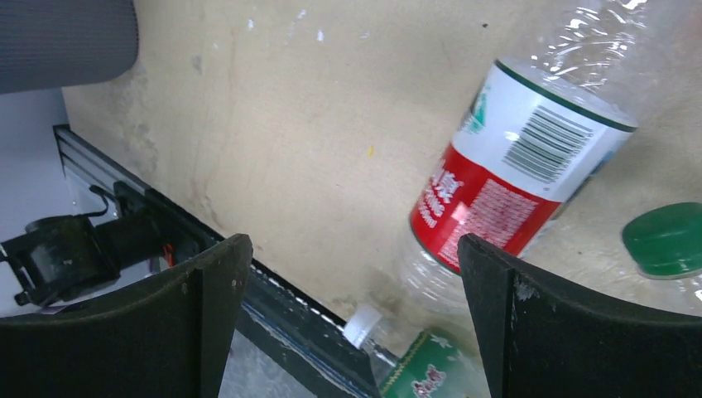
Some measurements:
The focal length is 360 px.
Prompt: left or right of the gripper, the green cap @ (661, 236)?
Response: Right

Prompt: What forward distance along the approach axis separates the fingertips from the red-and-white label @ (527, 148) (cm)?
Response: ~2.2 centimetres

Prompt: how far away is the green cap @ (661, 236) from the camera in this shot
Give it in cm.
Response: ~13.7 centimetres

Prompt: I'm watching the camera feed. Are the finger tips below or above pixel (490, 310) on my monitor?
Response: Above

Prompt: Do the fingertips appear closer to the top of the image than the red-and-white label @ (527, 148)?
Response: No

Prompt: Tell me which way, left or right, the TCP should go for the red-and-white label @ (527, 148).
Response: Right

